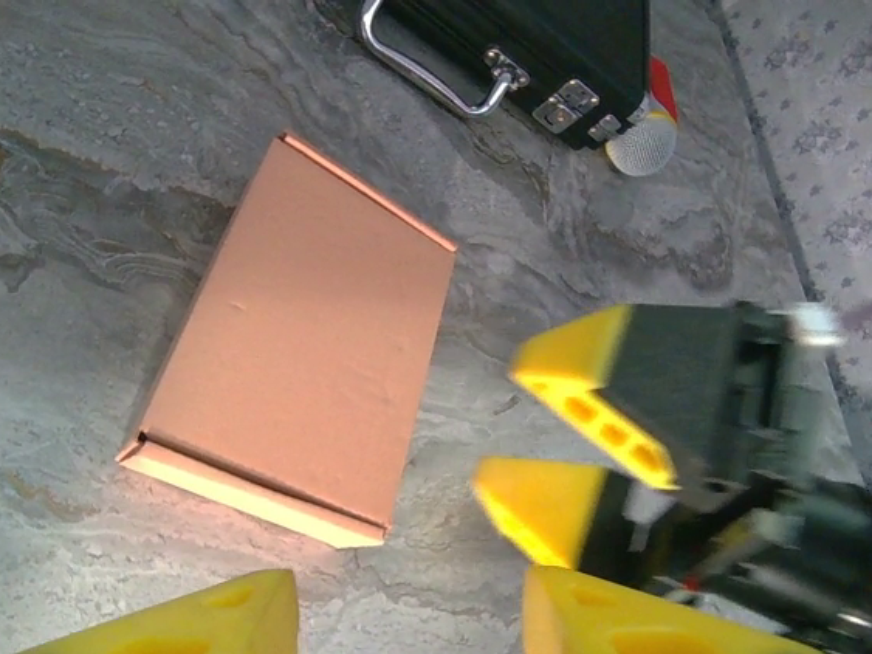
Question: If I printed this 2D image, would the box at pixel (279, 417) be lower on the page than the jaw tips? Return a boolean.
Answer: false

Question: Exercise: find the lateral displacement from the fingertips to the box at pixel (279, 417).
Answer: left: 2 inches

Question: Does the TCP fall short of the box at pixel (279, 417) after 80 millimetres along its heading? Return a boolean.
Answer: true

